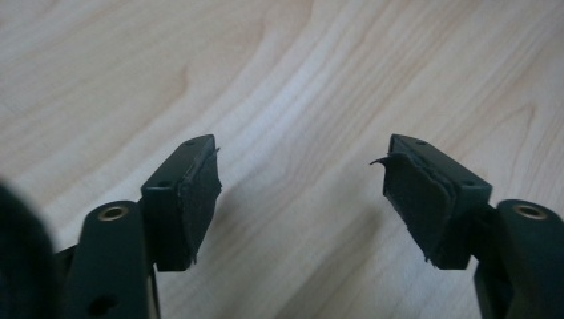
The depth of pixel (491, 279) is 6.4 centimetres.
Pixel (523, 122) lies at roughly 13.2 centimetres from the camera.
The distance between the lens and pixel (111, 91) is 13.6 centimetres.
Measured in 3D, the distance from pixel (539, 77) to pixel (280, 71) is 13.1 centimetres.
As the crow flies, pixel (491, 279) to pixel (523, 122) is 10.4 centimetres.
